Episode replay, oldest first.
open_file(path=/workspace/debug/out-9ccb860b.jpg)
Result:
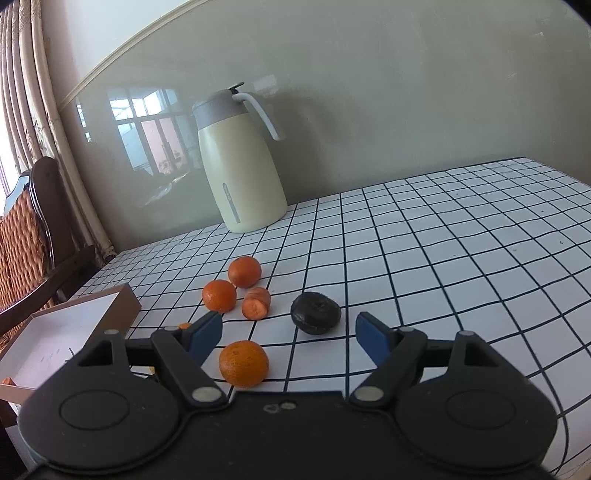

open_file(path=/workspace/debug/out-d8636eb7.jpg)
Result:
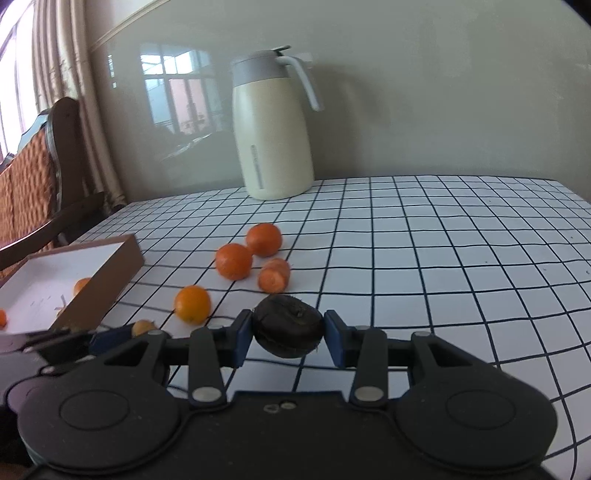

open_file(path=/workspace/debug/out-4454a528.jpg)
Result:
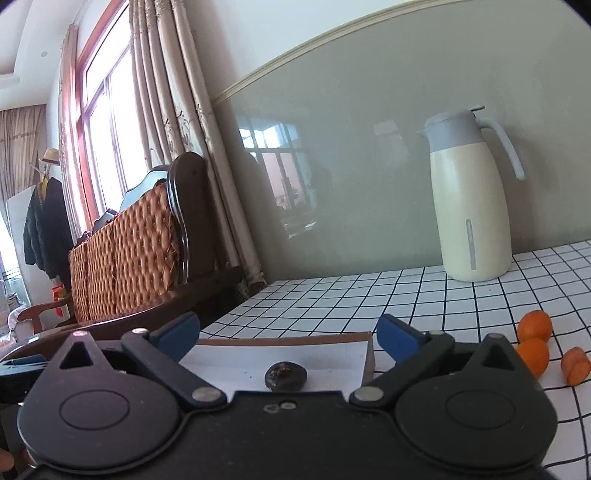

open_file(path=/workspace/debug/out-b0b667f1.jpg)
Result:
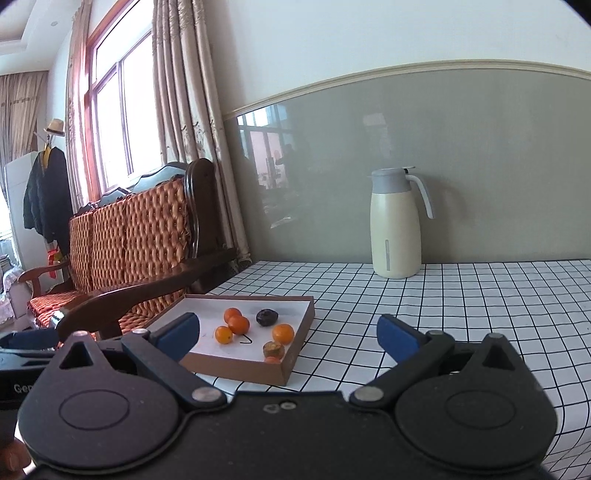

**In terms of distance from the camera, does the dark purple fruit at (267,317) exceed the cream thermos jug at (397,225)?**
nope

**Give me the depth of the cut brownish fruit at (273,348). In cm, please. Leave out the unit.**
43.7

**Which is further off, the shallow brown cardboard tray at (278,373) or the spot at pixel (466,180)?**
spot at pixel (466,180)

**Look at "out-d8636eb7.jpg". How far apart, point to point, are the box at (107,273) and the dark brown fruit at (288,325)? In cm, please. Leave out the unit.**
26.7

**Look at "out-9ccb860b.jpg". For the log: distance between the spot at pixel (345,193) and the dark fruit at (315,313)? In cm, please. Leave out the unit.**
38.6

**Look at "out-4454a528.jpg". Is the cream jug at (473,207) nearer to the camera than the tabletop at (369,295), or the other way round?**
cream jug

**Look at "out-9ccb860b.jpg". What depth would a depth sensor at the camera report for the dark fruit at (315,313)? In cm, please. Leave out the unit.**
22.5

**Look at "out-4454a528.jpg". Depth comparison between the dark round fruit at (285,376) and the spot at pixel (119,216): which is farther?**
spot at pixel (119,216)

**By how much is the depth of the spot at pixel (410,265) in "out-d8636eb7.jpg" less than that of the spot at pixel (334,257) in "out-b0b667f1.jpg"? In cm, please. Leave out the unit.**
63.1

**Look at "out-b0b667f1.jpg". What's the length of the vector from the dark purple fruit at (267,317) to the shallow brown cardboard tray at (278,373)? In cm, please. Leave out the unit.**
18.5

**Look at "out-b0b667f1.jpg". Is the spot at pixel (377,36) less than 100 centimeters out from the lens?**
yep

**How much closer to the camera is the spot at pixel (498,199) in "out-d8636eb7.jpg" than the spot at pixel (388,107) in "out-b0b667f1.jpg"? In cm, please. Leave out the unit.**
31.6

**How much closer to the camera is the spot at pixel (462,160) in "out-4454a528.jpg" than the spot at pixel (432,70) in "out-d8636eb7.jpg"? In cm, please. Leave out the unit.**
6.7

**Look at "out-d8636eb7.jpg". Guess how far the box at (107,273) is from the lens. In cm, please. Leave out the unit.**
27.7

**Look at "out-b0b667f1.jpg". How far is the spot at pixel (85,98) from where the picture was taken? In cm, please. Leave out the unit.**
154.4

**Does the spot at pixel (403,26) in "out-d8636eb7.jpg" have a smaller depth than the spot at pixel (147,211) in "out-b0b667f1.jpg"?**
yep

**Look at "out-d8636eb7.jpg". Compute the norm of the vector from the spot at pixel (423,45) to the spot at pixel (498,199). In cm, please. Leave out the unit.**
33.3

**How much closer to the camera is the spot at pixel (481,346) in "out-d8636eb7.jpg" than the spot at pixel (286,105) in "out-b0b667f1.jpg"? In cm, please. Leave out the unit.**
66.1

